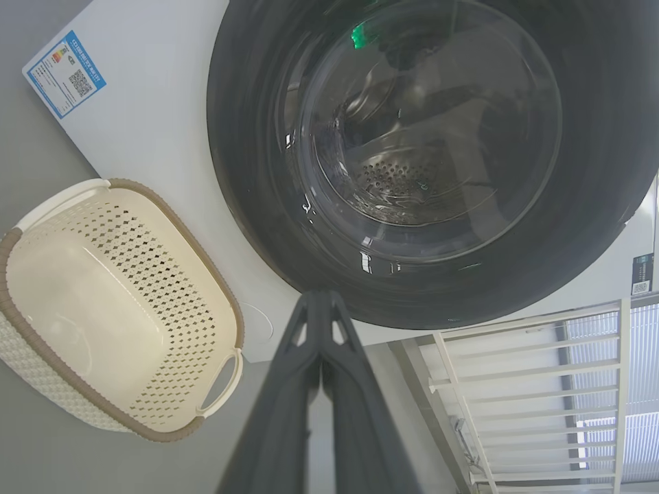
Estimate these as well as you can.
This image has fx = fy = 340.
The distance separating the white railing at [529, 383] and point [641, 281] is roughly 139 cm.
With point [165, 143] set to zero depth, the white railing at [529, 383] sits at 112 cm.
The door at [246, 172] sits 41 cm from the camera.
